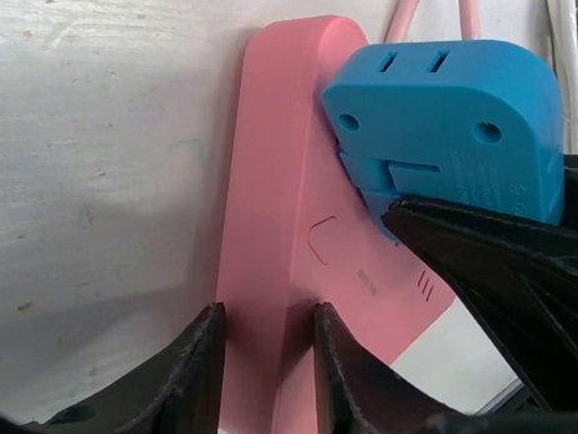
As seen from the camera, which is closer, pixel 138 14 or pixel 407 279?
pixel 138 14

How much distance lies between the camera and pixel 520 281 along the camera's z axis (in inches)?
4.69

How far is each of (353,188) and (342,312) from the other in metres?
0.042

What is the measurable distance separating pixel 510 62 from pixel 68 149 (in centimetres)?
11.0

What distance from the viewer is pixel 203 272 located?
0.169 metres

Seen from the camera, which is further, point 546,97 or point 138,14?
point 138,14

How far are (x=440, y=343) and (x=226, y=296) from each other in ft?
0.661

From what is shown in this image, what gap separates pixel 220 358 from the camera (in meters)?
0.113

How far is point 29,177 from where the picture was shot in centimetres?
12.6

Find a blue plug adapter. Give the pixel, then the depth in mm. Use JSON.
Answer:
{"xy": [445, 126], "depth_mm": 107}

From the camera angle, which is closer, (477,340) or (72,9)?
(72,9)

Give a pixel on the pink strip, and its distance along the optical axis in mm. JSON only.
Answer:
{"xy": [271, 300], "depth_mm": 141}

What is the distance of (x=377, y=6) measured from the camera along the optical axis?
0.642 feet

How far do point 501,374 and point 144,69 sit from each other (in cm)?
37.9

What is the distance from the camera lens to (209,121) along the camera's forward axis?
0.157 meters

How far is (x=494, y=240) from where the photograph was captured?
0.383ft

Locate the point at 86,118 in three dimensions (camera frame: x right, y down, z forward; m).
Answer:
(-0.055, -0.026, 0.132)

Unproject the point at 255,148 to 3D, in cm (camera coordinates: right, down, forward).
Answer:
(-1.0, -2.0, 14.3)

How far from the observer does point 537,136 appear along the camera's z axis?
9.5 cm
